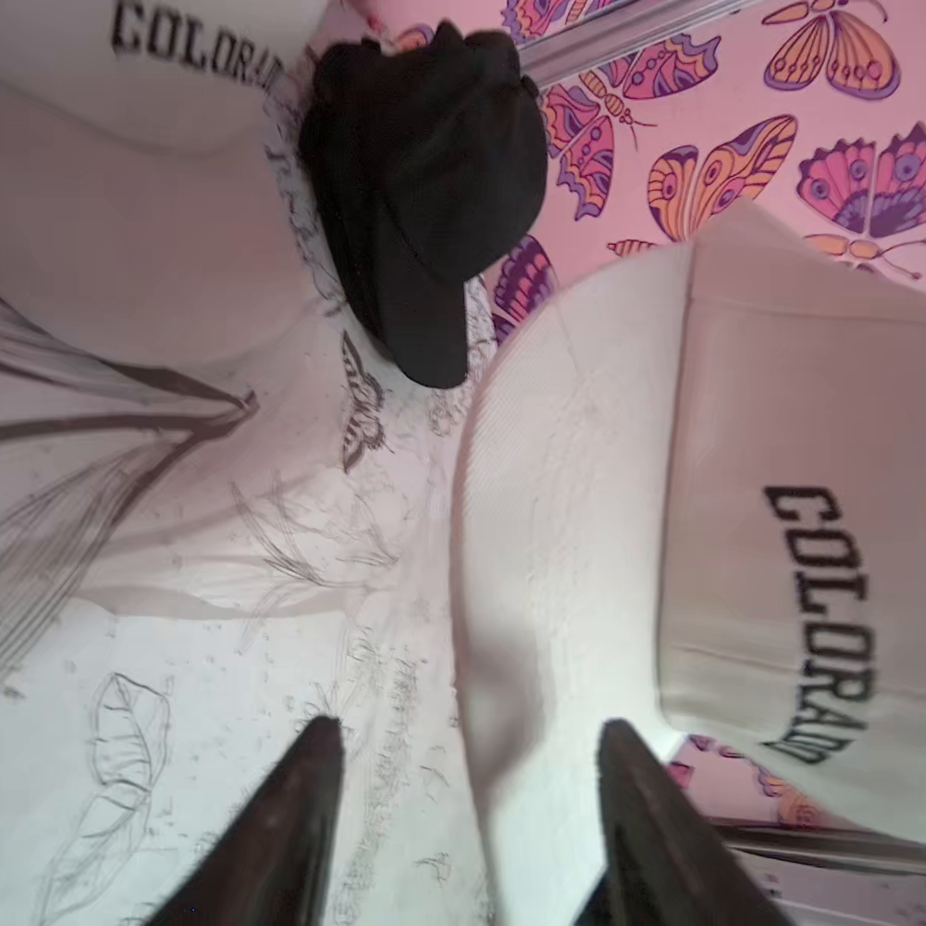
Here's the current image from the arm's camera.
**Question:** The black cap is how far from the camera?
**Answer:** Around 29.6 cm.

**Question:** Planning a pinch grasp: is the black cap narrower than the 26 cm finger gap? Write 1 for yes and 0 for no.
**Answer:** 1

